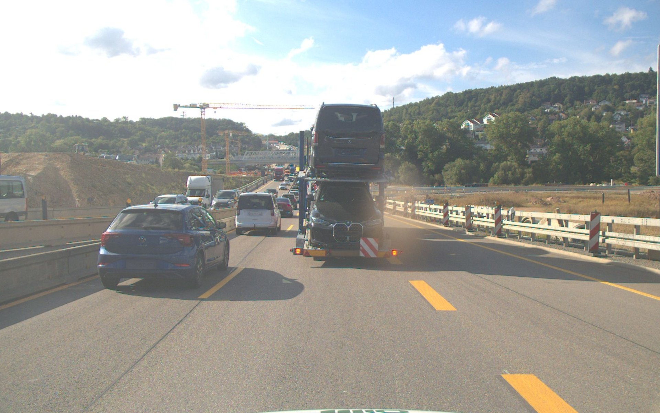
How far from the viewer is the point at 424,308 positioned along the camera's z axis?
8.09 metres

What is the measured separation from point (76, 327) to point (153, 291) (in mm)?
2720

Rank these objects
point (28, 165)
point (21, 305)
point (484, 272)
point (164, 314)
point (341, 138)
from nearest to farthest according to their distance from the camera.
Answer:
point (164, 314) < point (21, 305) < point (484, 272) < point (341, 138) < point (28, 165)

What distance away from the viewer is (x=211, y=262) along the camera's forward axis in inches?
414

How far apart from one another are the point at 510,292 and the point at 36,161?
4926cm

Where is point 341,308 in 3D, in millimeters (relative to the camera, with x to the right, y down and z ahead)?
(84, 1447, 7990)

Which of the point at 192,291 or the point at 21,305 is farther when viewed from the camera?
the point at 192,291

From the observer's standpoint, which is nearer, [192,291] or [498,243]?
[192,291]

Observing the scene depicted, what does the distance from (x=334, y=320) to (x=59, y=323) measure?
3.51 metres

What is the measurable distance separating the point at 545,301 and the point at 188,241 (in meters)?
5.81

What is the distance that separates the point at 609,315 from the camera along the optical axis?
7699 mm

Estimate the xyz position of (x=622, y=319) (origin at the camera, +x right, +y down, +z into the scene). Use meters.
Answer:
(3.83, 1.48, 7.43)

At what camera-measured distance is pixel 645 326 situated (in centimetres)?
700

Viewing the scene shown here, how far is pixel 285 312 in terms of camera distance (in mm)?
7735

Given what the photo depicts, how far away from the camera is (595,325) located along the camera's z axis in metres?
7.00

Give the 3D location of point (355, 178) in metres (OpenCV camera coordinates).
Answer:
(0.50, -0.61, 14.14)

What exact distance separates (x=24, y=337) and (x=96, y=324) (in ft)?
2.84

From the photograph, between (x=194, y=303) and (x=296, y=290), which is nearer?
(x=194, y=303)

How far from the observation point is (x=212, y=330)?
6.71m

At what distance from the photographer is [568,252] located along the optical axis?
16.6 metres

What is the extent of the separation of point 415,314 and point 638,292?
4615mm

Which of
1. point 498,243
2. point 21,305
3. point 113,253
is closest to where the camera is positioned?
point 21,305

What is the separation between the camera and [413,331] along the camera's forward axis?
6579 millimetres
